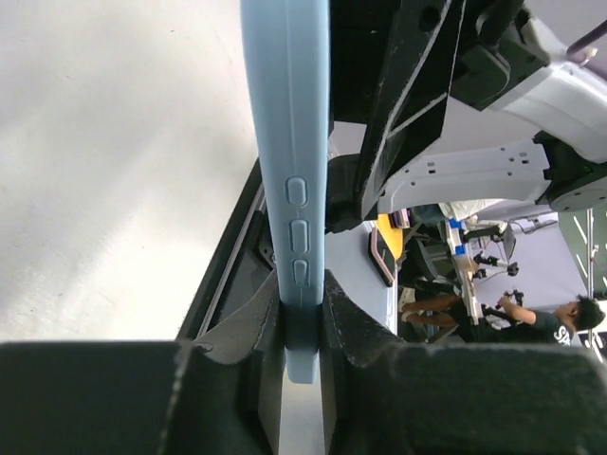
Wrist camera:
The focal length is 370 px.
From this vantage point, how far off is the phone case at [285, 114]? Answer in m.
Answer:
0.068 m
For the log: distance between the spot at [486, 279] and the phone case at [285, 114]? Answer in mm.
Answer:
3870 mm
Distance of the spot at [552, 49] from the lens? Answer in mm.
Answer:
297 mm
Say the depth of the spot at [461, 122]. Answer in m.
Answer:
0.681 m
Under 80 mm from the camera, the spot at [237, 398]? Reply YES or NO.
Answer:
YES
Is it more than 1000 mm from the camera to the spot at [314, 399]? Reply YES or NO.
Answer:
NO
